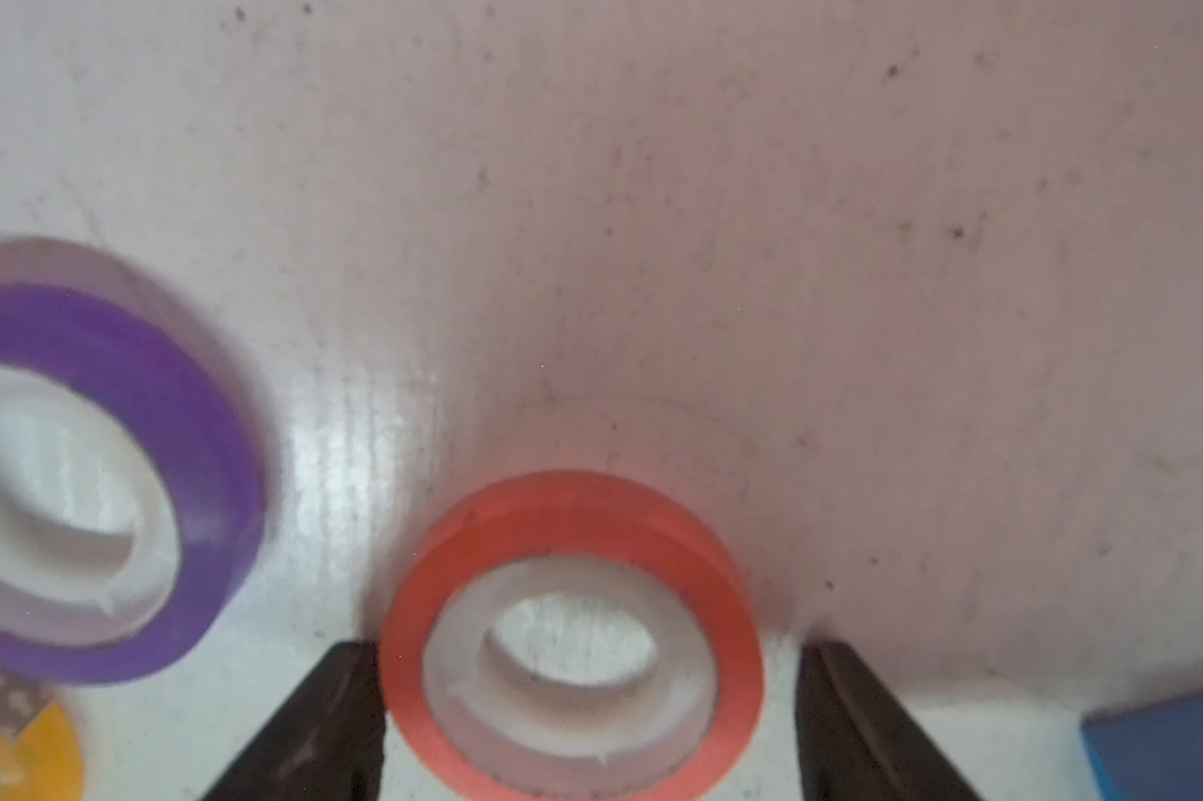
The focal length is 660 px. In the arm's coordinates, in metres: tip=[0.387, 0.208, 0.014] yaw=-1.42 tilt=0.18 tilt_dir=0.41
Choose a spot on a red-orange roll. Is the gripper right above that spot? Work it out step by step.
Red-orange roll: pixel (568, 515)
Where the gripper would land: (616, 671)
Offset right in the image ≈ -0.006 m
Offset up in the image ≈ 0.028 m
Image right, in the arm's axes = (cos(yaw), sin(yaw)) = (cos(-1.42), sin(-1.42)) = (0.150, -0.989)
Image up, in the arm's axes = (-sin(yaw), cos(yaw)) = (0.989, 0.150)
Move = offset right × image right + offset up × image up = -0.006 × (0.150, -0.989) + 0.028 × (0.989, 0.150) = (0.027, 0.010) m
Target = tip + move = (0.387, 0.208) + (0.027, 0.010) = (0.414, 0.218) m
Length of the move = √(0.027² + 0.010²) = 0.029 m
Lined up (within 0.02 m)? 0.029 ≥ 0.02, so no
